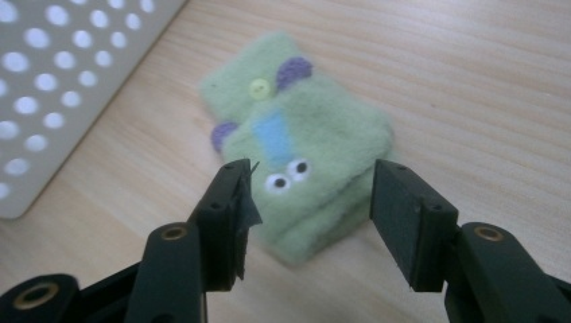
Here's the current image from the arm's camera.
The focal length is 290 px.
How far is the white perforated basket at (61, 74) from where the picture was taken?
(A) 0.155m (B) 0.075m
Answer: A
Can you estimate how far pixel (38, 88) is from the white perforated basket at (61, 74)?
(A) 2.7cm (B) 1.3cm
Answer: B
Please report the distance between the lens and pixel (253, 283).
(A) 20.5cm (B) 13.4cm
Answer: B
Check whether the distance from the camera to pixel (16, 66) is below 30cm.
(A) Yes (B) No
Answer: A
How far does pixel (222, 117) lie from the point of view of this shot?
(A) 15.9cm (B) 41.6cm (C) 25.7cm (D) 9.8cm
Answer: A
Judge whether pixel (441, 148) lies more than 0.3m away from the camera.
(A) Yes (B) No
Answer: B
